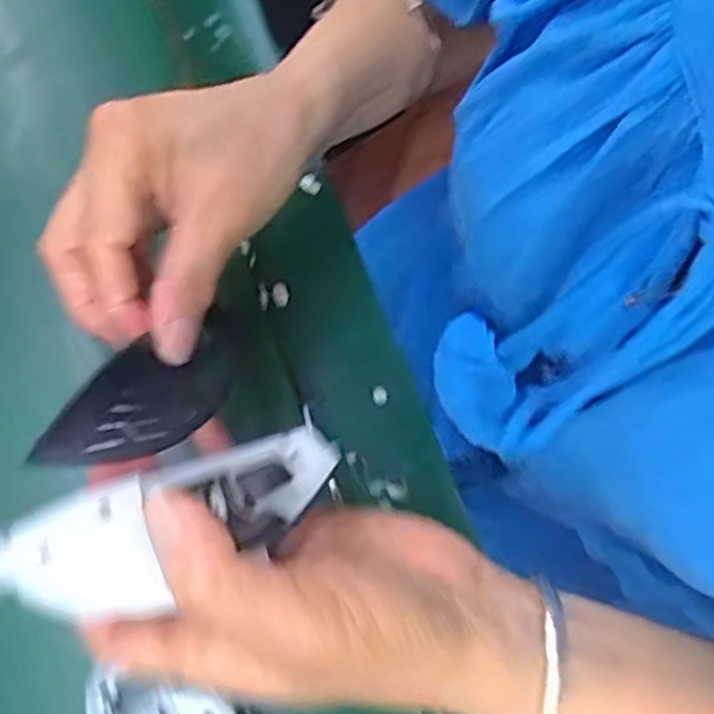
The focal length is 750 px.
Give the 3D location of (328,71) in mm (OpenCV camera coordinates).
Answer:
(-12, -108, 292)

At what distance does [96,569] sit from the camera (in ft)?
0.619

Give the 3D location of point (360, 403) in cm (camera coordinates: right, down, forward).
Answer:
(0.0, 2.2, 34.7)

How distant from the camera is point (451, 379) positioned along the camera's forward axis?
31.9cm

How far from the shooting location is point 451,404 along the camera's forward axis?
1.058ft

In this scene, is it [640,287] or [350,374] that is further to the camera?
[350,374]

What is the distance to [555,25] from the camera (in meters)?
0.250

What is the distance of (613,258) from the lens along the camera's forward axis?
252mm

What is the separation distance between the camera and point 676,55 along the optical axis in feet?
0.726

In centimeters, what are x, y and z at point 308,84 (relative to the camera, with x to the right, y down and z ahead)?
(-1.9, -10.1, 28.5)

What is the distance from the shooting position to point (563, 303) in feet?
0.888

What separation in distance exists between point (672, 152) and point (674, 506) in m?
0.106

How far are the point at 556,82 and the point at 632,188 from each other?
42 mm

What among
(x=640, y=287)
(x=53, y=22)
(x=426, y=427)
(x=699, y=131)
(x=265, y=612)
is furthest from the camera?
(x=53, y=22)

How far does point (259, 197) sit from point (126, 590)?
0.145 meters

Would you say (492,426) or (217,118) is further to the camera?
(492,426)

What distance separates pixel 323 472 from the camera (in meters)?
0.223

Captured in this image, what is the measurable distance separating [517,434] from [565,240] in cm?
8.1

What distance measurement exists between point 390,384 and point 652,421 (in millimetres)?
127

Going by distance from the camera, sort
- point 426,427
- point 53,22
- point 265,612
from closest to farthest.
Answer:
point 265,612 → point 426,427 → point 53,22

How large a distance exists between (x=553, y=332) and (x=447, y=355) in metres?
0.055

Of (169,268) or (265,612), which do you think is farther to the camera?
(169,268)

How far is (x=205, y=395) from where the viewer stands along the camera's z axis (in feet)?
0.845
